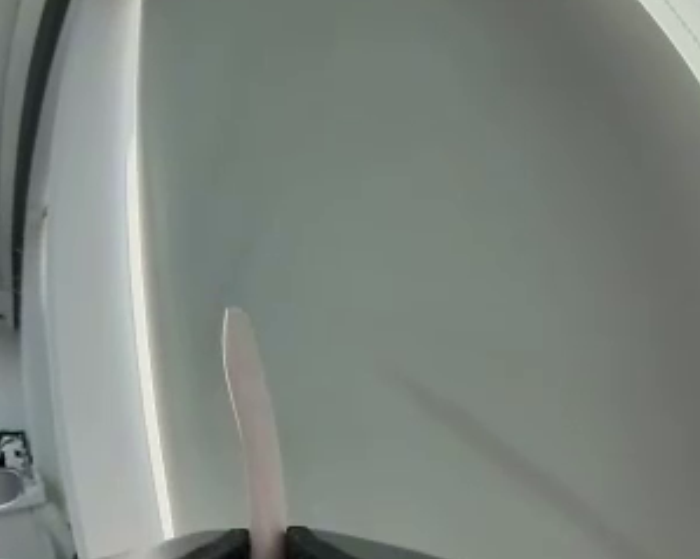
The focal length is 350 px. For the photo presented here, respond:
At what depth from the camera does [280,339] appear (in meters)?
0.363

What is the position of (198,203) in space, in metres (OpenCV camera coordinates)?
(-0.221, -0.121, 0.505)

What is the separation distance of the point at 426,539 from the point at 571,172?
0.900 feet

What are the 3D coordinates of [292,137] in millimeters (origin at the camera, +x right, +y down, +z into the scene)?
(-57, -154, 379)

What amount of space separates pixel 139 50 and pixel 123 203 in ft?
1.643

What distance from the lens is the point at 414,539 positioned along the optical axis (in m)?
0.242

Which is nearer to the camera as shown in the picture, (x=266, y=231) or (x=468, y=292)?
(x=468, y=292)

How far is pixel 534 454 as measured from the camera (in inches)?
8.06

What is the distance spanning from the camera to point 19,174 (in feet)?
5.971

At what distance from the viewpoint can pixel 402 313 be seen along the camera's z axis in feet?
0.914

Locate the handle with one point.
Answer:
(250, 456)

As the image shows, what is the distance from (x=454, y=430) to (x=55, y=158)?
103.2 cm

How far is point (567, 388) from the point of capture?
20.1 cm

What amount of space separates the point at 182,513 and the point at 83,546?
20.7 cm

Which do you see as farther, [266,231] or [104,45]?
[104,45]

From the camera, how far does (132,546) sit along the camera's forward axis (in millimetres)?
461

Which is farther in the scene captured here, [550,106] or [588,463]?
[550,106]

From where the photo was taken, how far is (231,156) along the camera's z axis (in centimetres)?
45.6
